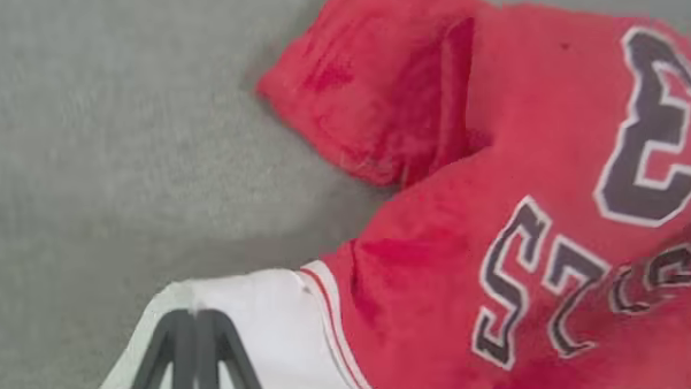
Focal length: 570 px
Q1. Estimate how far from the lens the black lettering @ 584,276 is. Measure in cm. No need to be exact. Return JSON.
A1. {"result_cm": 26}

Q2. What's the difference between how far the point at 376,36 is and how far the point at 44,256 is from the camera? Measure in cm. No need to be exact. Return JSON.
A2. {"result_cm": 7}

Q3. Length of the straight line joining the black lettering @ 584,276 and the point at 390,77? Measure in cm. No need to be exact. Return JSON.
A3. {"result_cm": 12}

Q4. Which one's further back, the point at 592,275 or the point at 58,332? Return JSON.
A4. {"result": "point at 592,275"}

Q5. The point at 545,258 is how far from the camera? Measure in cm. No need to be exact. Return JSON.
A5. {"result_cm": 25}

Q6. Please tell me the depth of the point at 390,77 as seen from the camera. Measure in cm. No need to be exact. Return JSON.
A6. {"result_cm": 27}

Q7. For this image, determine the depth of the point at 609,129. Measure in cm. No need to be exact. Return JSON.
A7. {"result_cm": 25}

